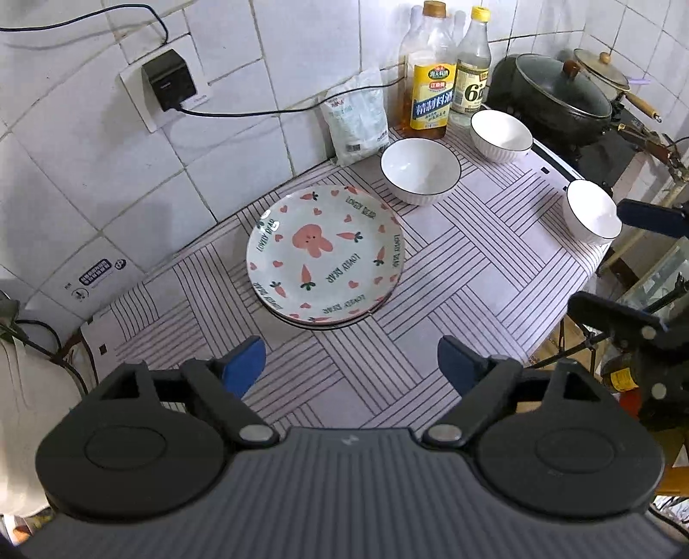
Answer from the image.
### From the camera, how far is the spot at pixel (544,26)?
[1] 58 cm
[2] 38 cm
[1]

### please estimate depth for the spot at pixel (573,239)
[1] 10 cm
[2] 44 cm
[3] 21 cm
[4] 5 cm
[2]

### Estimate the distance from the camera to the spot at pixel (304,216).
[1] 45 cm
[2] 23 cm
[1]

### depth from camera for the spot at pixel (224,245)
[1] 86 cm
[2] 156 cm
[3] 26 cm
[4] 47 cm
[4]

### Say the depth of the spot at pixel (367,262).
[1] 41 cm
[2] 28 cm
[1]

